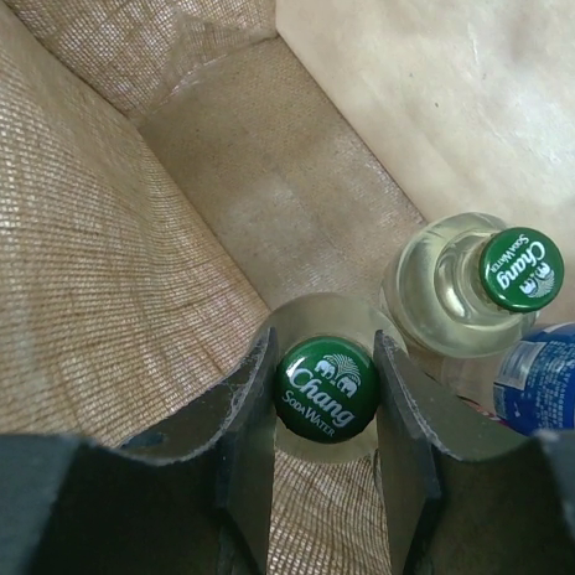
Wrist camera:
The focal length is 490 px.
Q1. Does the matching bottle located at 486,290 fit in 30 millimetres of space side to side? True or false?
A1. false

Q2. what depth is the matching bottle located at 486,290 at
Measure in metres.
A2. approx. 0.150 metres

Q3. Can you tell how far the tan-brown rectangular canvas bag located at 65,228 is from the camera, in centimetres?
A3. approx. 15.3 centimetres

